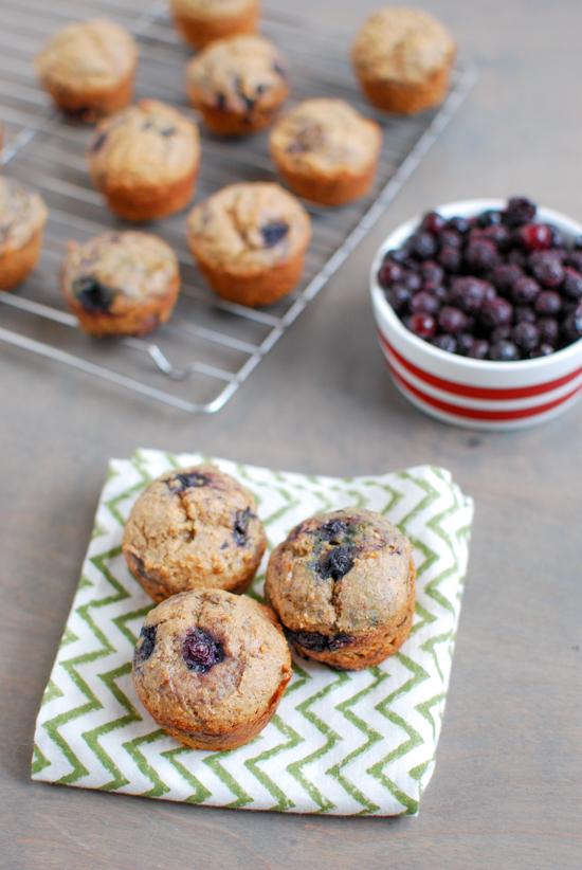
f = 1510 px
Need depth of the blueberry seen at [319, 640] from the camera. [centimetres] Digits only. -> 47.8
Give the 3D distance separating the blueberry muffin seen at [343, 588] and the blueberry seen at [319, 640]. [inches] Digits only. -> 0.7
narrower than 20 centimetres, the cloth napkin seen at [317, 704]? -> Yes
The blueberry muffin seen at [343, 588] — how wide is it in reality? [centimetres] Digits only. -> 5.0
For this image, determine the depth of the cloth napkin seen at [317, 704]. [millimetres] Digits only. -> 485
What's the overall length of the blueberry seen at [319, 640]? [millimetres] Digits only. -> 20
